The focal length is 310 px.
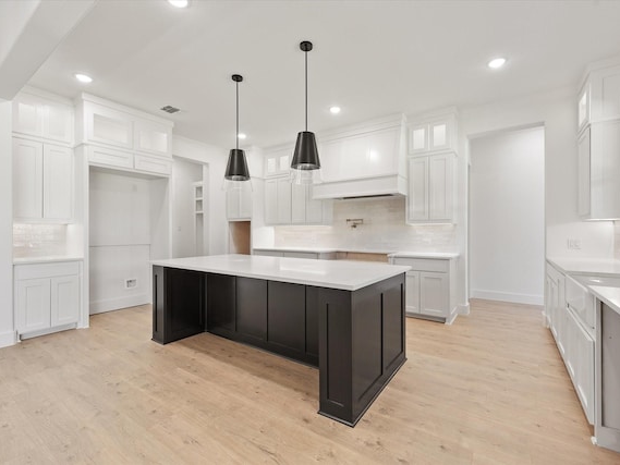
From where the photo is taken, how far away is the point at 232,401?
2191mm

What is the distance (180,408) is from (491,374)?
244 cm

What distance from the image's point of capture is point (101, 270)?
4663 mm

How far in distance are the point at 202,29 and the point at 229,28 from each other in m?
0.23

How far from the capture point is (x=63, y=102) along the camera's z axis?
3.96m

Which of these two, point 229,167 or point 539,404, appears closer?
point 539,404

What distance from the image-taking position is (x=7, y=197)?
133 inches

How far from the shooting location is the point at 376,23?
2460 mm

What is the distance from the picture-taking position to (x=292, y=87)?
11.9ft

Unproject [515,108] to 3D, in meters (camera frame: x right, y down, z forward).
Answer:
(2.64, -1.59, 3.84)

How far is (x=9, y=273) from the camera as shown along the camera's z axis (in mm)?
3387

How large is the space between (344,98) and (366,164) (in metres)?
1.07

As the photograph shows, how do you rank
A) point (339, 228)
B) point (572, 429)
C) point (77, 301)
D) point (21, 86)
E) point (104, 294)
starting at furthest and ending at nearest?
point (339, 228)
point (104, 294)
point (77, 301)
point (21, 86)
point (572, 429)

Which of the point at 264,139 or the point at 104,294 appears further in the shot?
the point at 264,139

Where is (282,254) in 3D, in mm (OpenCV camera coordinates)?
(-483, 392, 5630)

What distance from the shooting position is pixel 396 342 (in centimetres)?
266

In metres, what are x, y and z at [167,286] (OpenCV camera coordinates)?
(-1.52, 0.58, 3.36)

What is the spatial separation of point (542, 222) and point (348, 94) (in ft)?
12.3

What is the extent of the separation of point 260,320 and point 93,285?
9.90 feet

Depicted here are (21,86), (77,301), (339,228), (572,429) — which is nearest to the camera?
(572,429)

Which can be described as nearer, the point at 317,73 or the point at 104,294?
the point at 317,73

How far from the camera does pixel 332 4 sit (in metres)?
2.27

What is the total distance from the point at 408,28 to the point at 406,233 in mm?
2973
